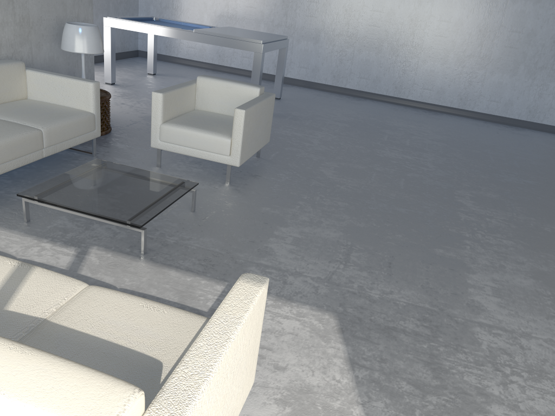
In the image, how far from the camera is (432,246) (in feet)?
10.5

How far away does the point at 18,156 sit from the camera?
120 inches

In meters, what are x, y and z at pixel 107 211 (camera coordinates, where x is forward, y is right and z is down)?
(2.63, -0.93, 0.02)

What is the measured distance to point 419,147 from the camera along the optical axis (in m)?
5.47

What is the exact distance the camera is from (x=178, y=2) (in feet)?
26.4

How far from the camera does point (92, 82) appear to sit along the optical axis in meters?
3.64

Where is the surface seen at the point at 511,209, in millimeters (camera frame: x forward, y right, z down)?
(4019, 1955, 16)

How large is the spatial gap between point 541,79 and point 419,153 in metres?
3.17

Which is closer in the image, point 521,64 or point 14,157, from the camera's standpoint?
point 14,157

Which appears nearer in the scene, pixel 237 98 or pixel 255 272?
pixel 255 272

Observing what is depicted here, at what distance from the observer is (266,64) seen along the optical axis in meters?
8.02

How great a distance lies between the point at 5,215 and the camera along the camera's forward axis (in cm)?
283

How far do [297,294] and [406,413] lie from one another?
82 cm

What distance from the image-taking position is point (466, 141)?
19.7 ft

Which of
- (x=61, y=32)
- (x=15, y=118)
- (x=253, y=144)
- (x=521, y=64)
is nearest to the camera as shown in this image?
(x=15, y=118)

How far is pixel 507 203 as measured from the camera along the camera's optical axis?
164 inches

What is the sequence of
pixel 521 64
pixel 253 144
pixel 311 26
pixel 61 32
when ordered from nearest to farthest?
pixel 253 144 → pixel 61 32 → pixel 521 64 → pixel 311 26

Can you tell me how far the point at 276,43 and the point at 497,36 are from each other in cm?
335

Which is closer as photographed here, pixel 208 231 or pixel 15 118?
pixel 208 231

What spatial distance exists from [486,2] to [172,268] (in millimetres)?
6430

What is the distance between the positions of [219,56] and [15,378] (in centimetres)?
784

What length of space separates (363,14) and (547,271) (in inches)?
214

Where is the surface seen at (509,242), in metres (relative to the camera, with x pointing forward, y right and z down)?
(3.41, 1.64, 0.25)
